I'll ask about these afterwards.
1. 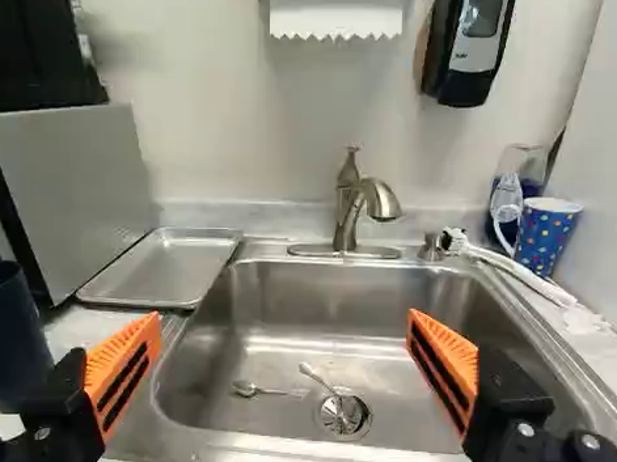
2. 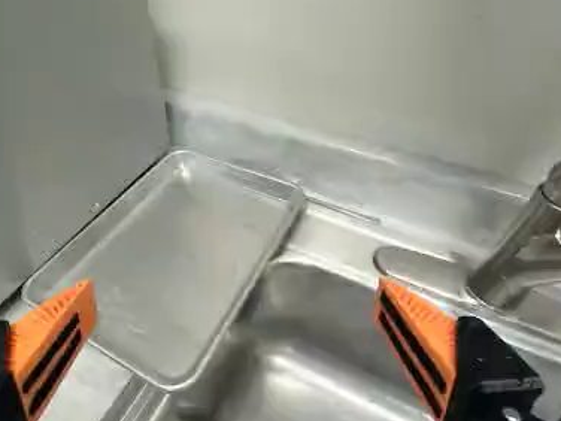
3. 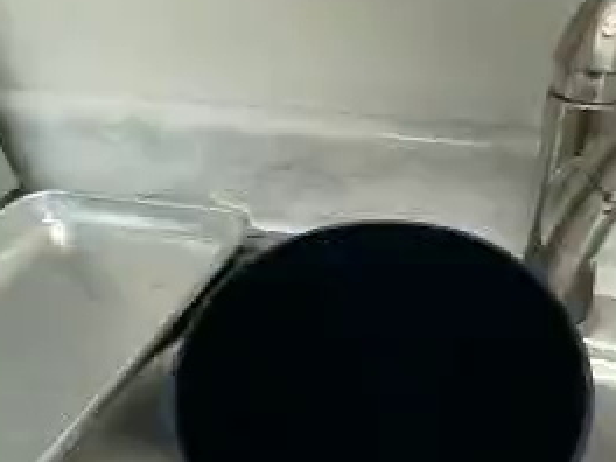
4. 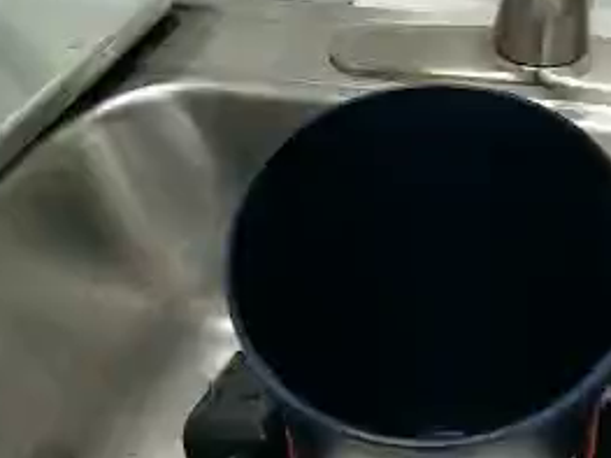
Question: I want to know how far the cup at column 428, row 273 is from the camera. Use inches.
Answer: 6.6

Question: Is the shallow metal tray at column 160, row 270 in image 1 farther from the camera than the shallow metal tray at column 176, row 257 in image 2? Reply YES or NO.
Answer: YES

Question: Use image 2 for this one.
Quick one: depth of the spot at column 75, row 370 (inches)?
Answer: 13.5

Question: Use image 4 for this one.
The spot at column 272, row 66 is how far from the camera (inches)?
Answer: 14.4

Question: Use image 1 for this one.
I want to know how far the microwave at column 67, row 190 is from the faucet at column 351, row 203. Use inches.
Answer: 19.9

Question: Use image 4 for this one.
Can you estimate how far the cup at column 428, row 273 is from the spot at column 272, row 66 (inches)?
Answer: 9.4

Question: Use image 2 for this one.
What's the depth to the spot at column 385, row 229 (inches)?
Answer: 20.7

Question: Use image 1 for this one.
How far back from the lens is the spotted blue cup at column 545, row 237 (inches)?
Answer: 24.3

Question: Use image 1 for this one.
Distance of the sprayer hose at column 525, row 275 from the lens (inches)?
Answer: 24.7

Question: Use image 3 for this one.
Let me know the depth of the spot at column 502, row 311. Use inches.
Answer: 5.2

